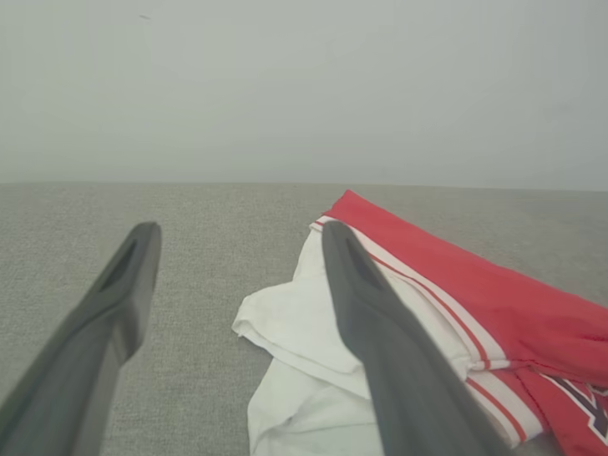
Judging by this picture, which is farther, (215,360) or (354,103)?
(354,103)

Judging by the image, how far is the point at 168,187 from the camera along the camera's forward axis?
45.0 centimetres

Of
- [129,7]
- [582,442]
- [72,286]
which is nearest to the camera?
[582,442]

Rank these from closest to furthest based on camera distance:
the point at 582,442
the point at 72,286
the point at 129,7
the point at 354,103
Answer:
the point at 582,442 → the point at 72,286 → the point at 129,7 → the point at 354,103

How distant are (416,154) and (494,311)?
0.45 metres

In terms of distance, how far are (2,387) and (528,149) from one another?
0.76 meters

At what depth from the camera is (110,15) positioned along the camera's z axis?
0.48 m

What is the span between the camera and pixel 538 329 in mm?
246

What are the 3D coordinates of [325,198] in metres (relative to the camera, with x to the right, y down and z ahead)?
(0.022, -0.033, 0.455)

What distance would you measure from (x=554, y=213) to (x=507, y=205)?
5.0cm

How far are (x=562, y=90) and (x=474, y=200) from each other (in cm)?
32.0

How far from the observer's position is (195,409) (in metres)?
0.23

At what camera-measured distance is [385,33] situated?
0.56 metres

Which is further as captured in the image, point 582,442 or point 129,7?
point 129,7

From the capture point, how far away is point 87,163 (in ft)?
1.91

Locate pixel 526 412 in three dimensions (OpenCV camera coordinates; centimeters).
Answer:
(11.9, 10.0, 23.5)

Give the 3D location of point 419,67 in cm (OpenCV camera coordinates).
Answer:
(16.5, -23.3, 59.6)

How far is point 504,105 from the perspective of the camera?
65.3cm

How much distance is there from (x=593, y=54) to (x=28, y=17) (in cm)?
80.4

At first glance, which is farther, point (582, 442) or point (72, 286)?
point (72, 286)

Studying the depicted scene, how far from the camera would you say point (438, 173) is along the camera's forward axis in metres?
0.70

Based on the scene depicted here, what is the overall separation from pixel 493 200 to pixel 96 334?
1.639 feet

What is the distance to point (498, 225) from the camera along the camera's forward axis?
44.0cm
